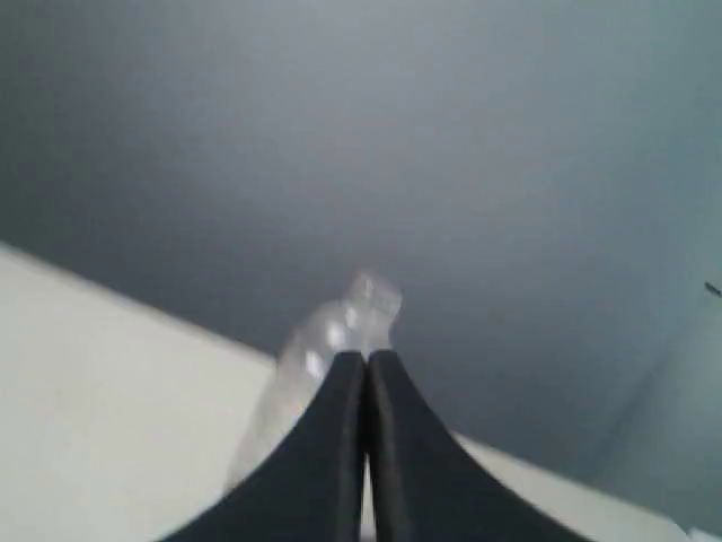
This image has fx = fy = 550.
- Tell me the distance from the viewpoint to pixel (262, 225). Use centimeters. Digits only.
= 98.2
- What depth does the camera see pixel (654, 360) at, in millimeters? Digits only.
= 1287
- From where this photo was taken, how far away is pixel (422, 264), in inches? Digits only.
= 42.4
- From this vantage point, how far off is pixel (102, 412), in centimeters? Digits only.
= 51.0
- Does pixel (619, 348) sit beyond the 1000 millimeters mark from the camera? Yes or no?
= yes
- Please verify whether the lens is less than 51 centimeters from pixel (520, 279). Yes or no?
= no
